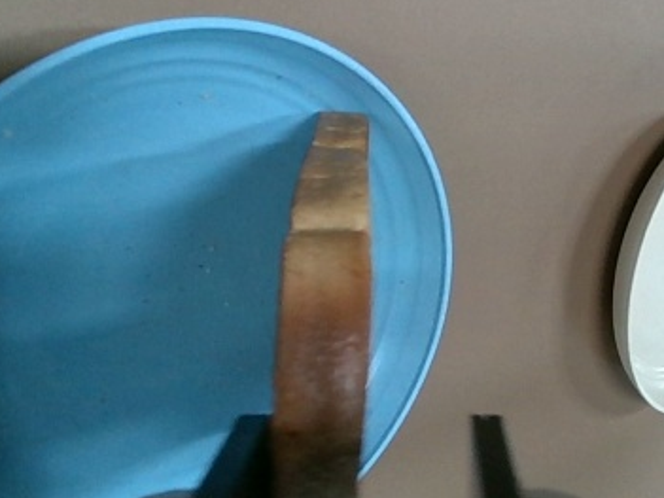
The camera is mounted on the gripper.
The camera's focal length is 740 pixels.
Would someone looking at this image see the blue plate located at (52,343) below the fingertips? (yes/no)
No
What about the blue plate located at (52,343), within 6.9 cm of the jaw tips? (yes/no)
No
